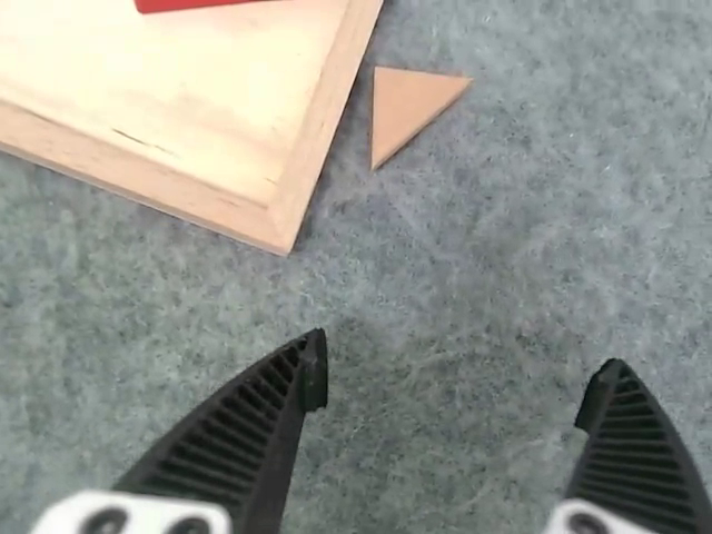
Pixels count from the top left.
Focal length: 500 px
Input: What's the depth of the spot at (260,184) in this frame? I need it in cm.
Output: Depth: 15.4 cm.
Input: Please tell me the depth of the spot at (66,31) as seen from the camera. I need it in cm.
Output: Somewhere near 14.4 cm.
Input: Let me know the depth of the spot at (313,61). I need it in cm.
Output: Approximately 16.5 cm.
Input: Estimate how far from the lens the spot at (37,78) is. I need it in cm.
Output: 14.0 cm.
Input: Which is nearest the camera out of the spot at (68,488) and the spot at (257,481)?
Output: Looks like the spot at (257,481).
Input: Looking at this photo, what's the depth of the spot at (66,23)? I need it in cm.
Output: The spot at (66,23) sits about 14.5 cm away.
